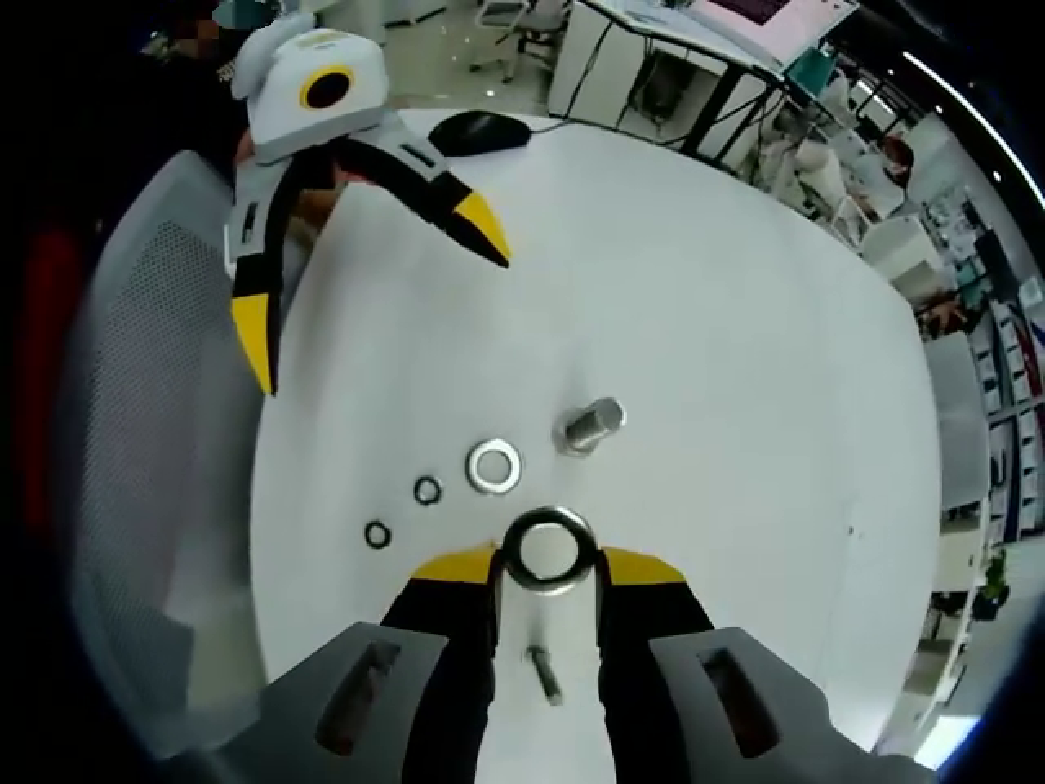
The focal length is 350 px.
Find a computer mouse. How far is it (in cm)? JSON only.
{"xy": [462, 134], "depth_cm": 26.7}
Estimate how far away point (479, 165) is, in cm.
28.9
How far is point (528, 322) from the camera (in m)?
0.25
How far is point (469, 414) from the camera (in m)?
0.23
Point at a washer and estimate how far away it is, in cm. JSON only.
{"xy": [492, 448], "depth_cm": 22.4}
